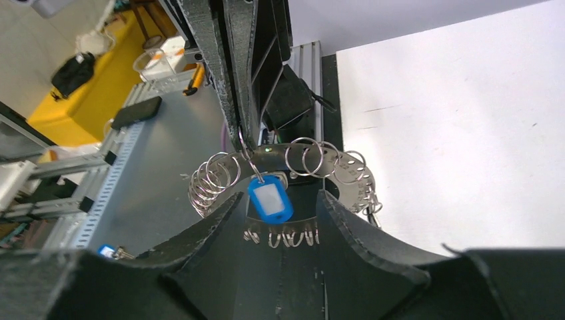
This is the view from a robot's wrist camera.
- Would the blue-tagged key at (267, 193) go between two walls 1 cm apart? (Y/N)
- N
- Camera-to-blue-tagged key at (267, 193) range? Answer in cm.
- roughly 18.7 cm
